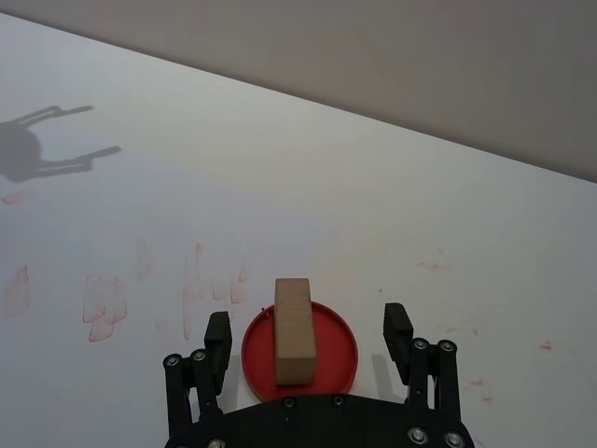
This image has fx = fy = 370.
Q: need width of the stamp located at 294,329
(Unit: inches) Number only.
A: 0.7
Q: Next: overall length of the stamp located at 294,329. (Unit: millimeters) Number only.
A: 54
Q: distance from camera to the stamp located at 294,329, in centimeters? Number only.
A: 17.8
